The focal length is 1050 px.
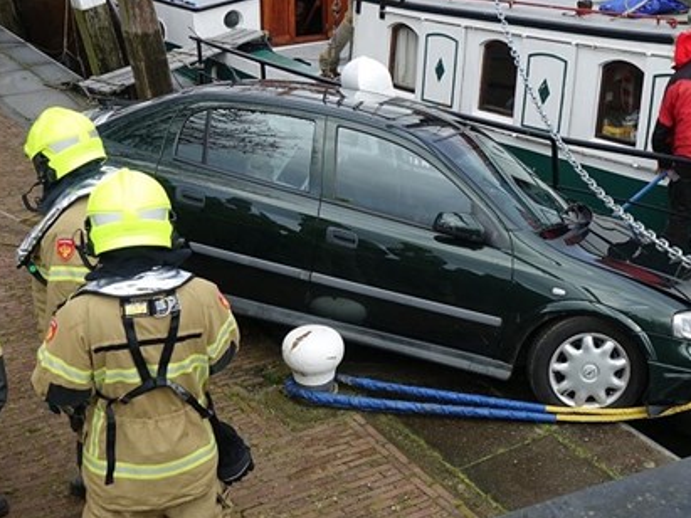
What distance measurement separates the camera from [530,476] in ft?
18.2

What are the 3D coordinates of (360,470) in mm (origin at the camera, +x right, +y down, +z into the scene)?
(80, 1100, 5504)

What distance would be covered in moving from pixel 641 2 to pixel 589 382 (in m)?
3.59

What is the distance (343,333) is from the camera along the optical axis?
6.54m

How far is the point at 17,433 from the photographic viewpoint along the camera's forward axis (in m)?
5.81

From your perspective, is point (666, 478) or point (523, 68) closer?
point (666, 478)

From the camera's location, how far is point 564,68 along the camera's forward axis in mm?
8280

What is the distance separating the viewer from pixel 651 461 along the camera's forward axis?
569 centimetres

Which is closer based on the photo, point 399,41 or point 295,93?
point 295,93

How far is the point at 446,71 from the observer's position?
931 cm

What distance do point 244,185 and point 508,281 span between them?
1.81 m

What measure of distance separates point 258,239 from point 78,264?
6.82 feet

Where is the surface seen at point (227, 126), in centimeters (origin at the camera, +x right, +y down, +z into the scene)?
(-76, -85, 688)

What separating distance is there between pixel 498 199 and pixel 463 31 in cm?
316

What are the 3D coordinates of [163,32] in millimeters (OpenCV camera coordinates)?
(-2285, -2857, 13524)

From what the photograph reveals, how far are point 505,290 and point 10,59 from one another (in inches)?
415

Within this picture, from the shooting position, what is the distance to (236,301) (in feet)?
22.3

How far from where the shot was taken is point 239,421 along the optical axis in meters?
5.99

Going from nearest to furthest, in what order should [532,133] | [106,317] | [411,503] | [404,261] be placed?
[106,317]
[411,503]
[404,261]
[532,133]

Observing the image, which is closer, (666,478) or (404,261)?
(666,478)

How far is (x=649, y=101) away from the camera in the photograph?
25.8 ft

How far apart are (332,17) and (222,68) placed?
86.8 inches

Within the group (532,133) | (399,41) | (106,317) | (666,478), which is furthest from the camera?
(399,41)
